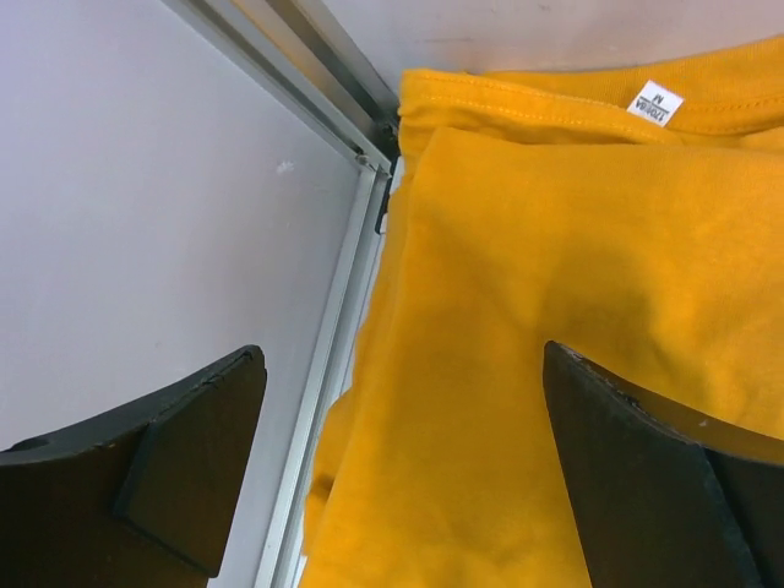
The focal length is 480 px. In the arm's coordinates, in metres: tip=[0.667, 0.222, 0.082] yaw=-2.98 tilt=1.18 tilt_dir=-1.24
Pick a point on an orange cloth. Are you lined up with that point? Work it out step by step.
Orange cloth: at (576, 223)
Going straight down, the gripper lands at: (427, 365)
Gap right in the picture ≈ 0.054 m
Gap up in the picture ≈ 0.047 m
Picture right, in the arm's axes = (cos(yaw), sin(yaw)) = (cos(-2.98), sin(-2.98)) = (-0.987, -0.161)
Picture up, in the arm's axes = (-sin(yaw), cos(yaw)) = (0.161, -0.987)
Move = gap right × picture right + gap up × picture up = 0.054 × (-0.987, -0.161) + 0.047 × (0.161, -0.987) = (-0.046, -0.055) m
New position = tip + move = (0.667, 0.222) + (-0.046, -0.055) = (0.621, 0.167) m
Length of the move = √((-0.046)² + (-0.055)²) = 0.072 m
Lined up (within 0.02 m)? 0.072 ≥ 0.02, so no
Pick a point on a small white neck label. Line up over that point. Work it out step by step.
Small white neck label: at (654, 103)
Going straight down, the gripper lands at: (427, 365)
Gap right in the picture ≈ 0.086 m
Gap up in the picture ≈ 0.091 m
Picture right, in the arm's axes = (cos(yaw), sin(yaw)) = (cos(-2.98), sin(-2.98)) = (-0.987, -0.161)
Picture up, in the arm's axes = (-sin(yaw), cos(yaw)) = (0.161, -0.987)
Move = gap right × picture right + gap up × picture up = 0.086 × (-0.987, -0.161) + 0.091 × (0.161, -0.987) = (-0.070, -0.104) m
New position = tip + move = (0.667, 0.222) + (-0.070, -0.104) = (0.597, 0.118) m
Length of the move = √((-0.070)² + (-0.104)²) = 0.125 m
Already lined up (within 0.02 m)? 0.125 ≥ 0.02, so no
